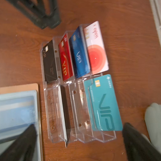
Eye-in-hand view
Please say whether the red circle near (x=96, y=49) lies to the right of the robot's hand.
Yes
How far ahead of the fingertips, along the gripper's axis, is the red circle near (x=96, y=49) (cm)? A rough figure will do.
13 cm
